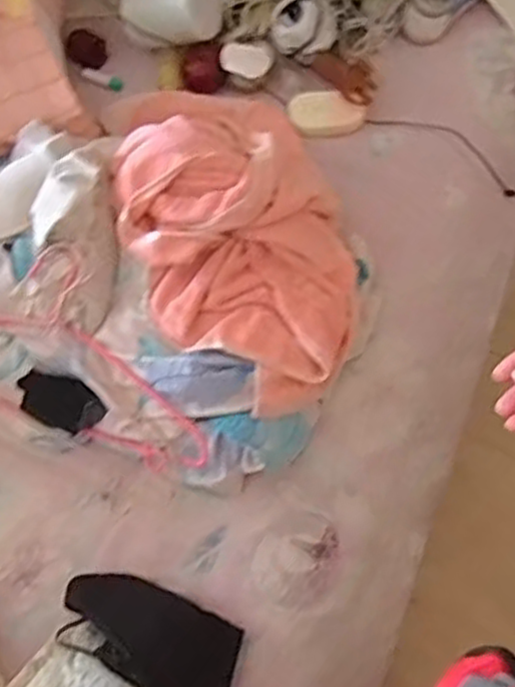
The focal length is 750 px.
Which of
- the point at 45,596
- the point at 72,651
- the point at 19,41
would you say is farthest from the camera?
the point at 19,41

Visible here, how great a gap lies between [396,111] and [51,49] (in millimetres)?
475

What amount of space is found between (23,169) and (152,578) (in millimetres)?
517

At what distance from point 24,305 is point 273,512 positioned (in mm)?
384

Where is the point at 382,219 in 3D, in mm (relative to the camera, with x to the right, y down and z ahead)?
(161, -161, 992)

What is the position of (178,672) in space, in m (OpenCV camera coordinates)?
(-0.083, 0.343, 0.767)

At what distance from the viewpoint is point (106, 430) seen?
87.2 centimetres

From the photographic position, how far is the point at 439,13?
1060 millimetres

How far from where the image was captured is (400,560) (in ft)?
3.024

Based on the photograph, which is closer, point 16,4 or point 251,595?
point 251,595

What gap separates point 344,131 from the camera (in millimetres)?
1042

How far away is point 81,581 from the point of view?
803mm

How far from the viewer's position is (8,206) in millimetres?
920

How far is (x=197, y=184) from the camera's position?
2.687 feet

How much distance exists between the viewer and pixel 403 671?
3.859ft

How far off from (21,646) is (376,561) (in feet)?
1.376

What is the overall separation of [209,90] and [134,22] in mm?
148

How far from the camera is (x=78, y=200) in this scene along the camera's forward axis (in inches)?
33.08

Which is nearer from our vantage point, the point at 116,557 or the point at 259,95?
the point at 116,557

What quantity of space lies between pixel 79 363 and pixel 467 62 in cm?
68.4

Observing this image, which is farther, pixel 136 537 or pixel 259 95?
pixel 259 95

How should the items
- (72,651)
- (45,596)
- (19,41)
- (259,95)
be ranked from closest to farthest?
(72,651) < (45,596) < (19,41) < (259,95)

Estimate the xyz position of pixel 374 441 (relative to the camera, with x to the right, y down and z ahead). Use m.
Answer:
(0.139, 0.118, 0.905)
